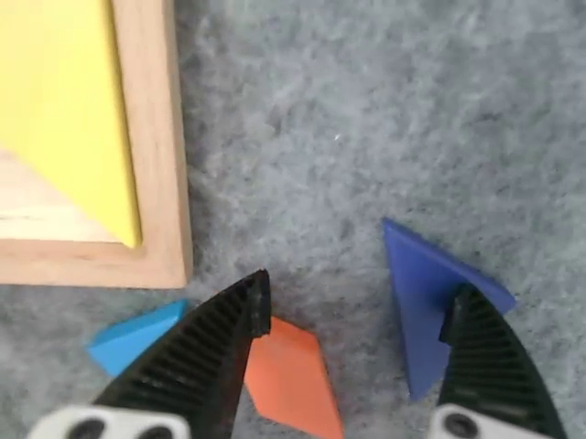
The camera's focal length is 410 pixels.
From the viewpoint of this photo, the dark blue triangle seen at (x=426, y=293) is 11.8 cm away.
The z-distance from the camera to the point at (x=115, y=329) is 12.6 cm.
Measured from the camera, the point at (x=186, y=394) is 8.3 cm away.
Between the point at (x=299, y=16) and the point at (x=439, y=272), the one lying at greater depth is the point at (x=439, y=272).
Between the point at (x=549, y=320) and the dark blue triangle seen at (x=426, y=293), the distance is 4.9 cm.
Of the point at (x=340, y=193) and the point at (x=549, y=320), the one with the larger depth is the point at (x=549, y=320).
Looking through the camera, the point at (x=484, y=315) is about 10.2 cm away.
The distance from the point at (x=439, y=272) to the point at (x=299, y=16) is 7.5 cm.
